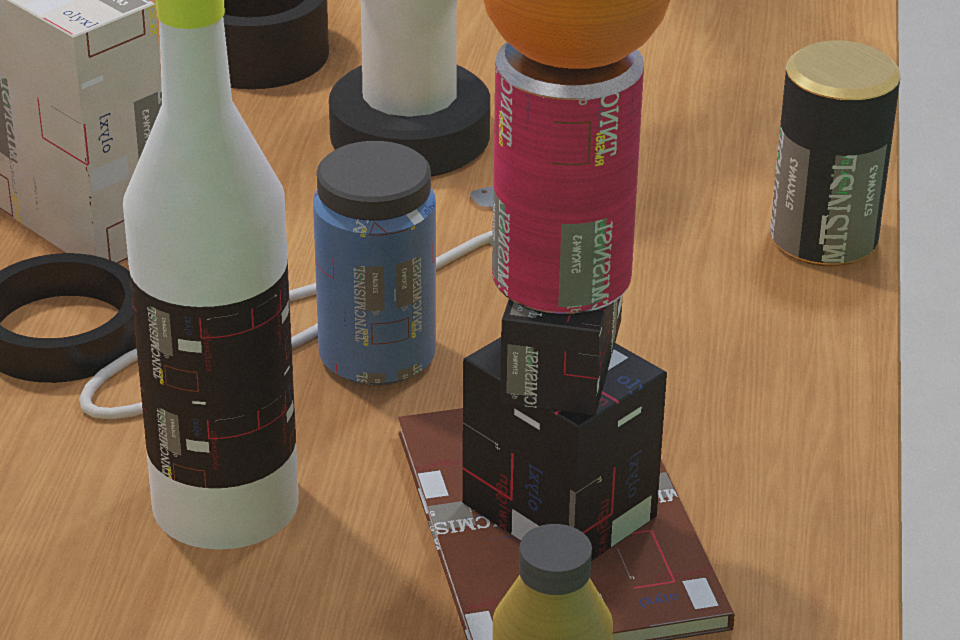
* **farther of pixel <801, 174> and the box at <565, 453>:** pixel <801, 174>
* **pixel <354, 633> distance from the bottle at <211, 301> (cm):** 17.8
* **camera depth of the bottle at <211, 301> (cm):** 106.1
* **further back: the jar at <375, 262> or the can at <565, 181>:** jar
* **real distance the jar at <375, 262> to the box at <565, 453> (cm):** 18.5
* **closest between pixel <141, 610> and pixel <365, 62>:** pixel <141, 610>
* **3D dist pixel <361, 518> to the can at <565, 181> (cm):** 25.3
